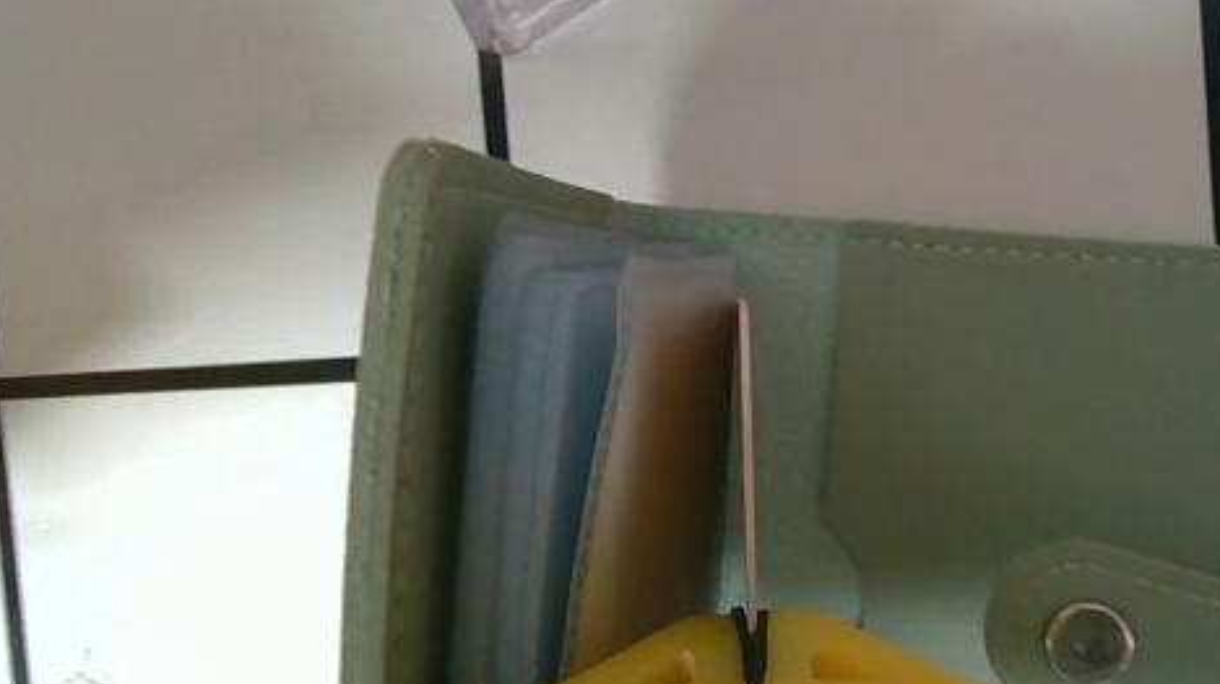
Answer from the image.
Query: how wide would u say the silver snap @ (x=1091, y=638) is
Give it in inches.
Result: 0.4 in, roughly.
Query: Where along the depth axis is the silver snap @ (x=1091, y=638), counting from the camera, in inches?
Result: 4.6 in from the camera.
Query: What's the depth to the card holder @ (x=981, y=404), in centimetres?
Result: It's roughly 12.7 cm from the lens.
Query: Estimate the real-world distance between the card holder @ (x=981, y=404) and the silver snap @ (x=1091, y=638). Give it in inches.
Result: Somewhere around 1.2 in.
